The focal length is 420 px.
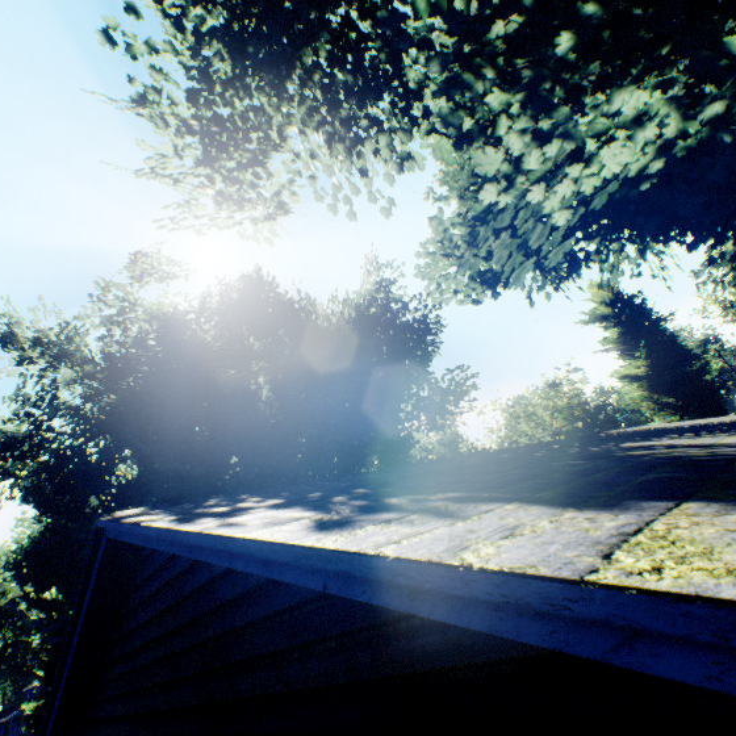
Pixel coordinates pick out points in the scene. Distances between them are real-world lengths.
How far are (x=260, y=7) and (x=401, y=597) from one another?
24.0 feet

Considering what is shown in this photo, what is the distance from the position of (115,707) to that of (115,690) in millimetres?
218

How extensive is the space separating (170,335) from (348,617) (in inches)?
821

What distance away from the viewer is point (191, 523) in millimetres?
2988

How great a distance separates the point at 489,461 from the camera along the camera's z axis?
6036mm

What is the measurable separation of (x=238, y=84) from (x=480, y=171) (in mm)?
5987

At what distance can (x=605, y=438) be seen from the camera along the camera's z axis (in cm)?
967

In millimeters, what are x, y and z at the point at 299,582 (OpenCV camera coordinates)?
(-322, 992, 1929)

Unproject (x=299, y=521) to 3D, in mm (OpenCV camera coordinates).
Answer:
(-411, 904, 2465)

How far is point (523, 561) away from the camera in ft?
3.82

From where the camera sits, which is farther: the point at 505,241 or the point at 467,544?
the point at 505,241

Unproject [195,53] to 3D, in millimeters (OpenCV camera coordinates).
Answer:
(-2682, -4850, 6444)

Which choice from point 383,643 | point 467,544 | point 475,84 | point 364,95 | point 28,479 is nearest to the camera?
point 467,544

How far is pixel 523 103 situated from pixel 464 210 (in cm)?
858

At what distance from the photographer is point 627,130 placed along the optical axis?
16.3ft

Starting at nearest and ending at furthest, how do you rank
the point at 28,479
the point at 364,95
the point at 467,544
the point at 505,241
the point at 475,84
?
the point at 467,544 < the point at 475,84 < the point at 364,95 < the point at 505,241 < the point at 28,479

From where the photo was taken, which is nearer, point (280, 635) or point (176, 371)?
point (280, 635)

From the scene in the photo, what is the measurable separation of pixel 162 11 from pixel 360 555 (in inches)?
382

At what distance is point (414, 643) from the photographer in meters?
2.09

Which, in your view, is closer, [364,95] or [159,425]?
[364,95]

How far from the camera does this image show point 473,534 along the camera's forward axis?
5.16ft

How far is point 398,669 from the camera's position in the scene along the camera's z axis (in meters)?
2.15

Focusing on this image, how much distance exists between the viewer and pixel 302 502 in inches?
138
